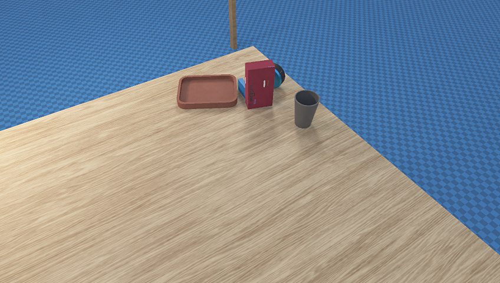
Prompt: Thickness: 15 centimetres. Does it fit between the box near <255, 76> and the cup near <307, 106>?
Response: nope

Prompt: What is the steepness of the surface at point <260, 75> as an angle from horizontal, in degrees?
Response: 90°

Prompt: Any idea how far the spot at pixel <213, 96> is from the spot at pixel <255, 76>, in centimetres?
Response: 18 centimetres

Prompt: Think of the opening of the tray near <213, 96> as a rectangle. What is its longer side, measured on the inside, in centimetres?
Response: 18 centimetres

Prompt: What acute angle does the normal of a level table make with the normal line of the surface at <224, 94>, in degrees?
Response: 0°

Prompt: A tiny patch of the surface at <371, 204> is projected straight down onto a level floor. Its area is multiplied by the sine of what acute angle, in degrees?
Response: 90°

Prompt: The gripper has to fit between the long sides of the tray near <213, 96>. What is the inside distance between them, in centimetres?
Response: 13 centimetres

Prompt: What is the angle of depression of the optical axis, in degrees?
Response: 48°

